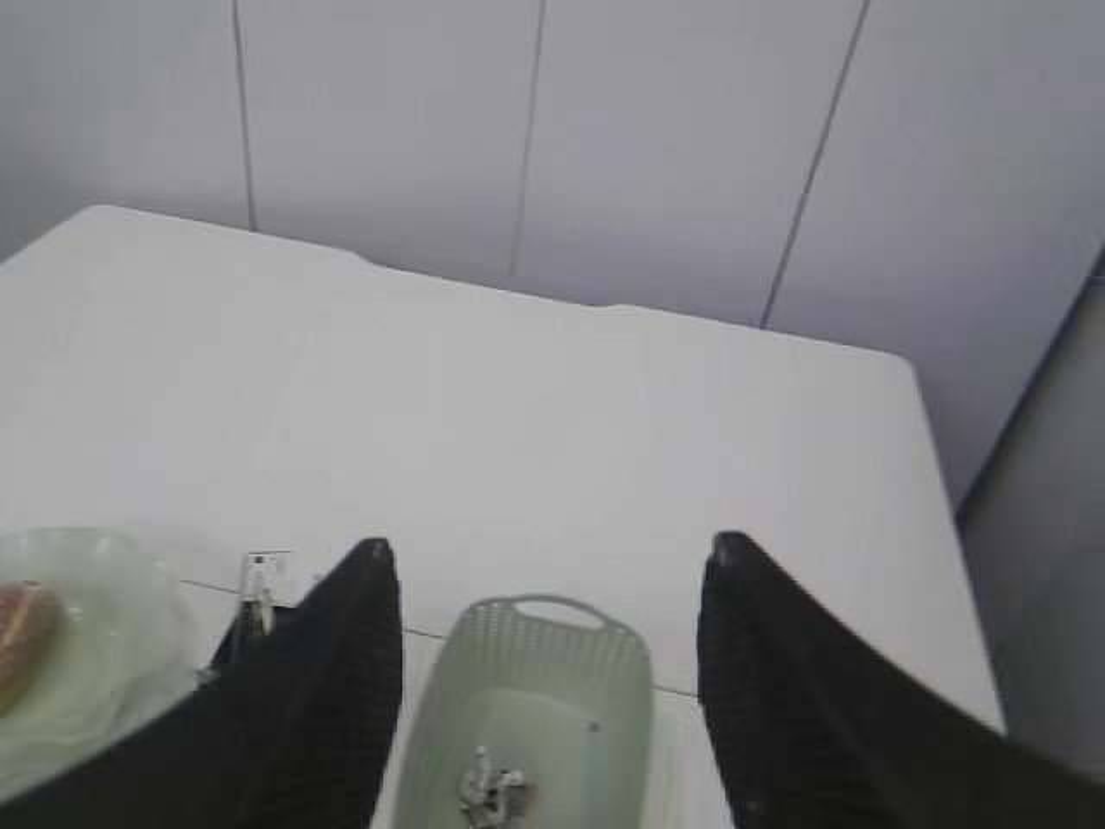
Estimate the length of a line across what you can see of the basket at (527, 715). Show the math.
True size ≈ 16.7 cm
Edge pixels: (416, 711), (653, 711)
Size in pixels = 653 - 416 = 237 px
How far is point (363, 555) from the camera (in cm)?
11.0
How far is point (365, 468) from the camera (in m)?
0.90
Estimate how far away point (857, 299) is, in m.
1.19
